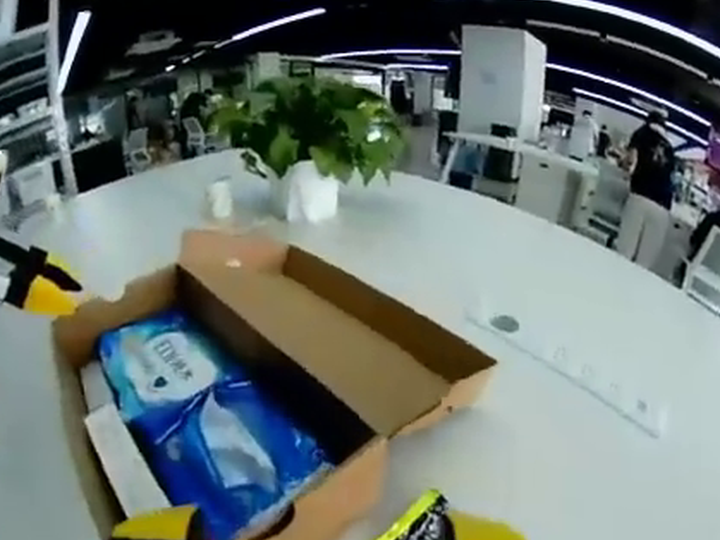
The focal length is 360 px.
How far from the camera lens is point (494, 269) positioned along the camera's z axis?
58.2 centimetres

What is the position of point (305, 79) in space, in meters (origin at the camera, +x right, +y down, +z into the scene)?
(-0.082, -0.331, 0.557)

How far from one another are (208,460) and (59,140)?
2.153m

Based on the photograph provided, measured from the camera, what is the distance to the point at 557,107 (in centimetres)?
517.8

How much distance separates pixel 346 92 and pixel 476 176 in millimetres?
3975

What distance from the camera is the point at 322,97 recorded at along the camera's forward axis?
58.8 cm

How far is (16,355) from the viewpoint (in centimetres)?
32.4

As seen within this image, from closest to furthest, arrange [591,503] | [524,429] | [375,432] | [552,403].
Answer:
[375,432] < [591,503] < [524,429] < [552,403]

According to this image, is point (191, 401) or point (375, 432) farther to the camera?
point (191, 401)

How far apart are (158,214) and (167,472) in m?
0.775

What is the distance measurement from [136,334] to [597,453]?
1.560ft

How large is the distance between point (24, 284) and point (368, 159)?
555 mm

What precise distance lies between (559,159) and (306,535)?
3469 mm

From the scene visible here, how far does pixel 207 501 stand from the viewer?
6.31 inches

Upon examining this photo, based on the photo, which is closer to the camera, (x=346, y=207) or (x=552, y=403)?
(x=552, y=403)

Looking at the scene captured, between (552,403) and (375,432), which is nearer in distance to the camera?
(375,432)

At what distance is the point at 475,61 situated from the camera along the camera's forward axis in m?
4.727

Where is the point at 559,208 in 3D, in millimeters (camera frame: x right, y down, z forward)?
(1673, -586, 2715)

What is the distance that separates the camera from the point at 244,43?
5.527 m

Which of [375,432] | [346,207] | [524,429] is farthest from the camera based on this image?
[346,207]

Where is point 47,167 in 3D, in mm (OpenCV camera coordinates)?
(-1757, -730, 1478)

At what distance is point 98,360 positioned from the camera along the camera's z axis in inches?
11.36

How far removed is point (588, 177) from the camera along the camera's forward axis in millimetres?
2692
